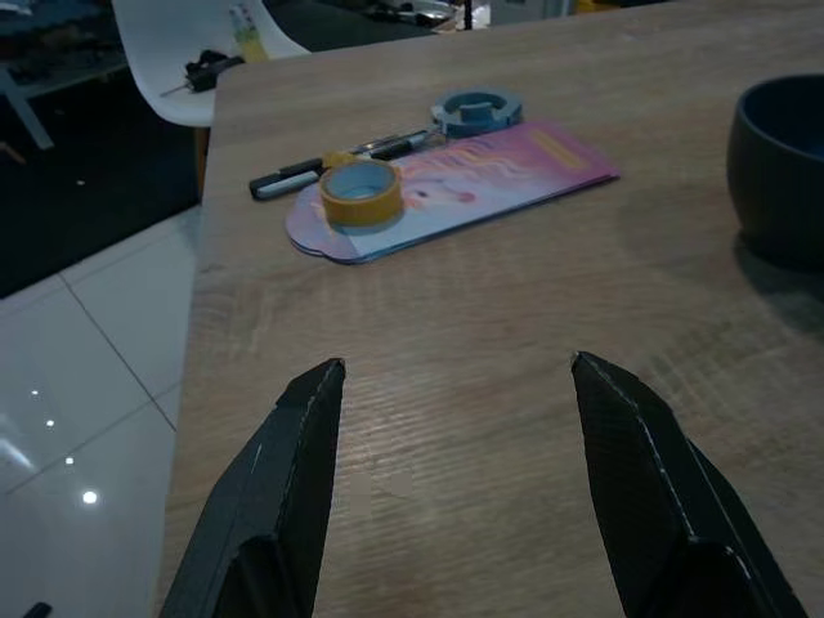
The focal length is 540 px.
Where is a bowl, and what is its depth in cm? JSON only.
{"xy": [779, 153], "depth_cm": 21.2}
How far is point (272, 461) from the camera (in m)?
0.08
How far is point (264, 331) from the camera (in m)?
0.25
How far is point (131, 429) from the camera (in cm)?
102.4
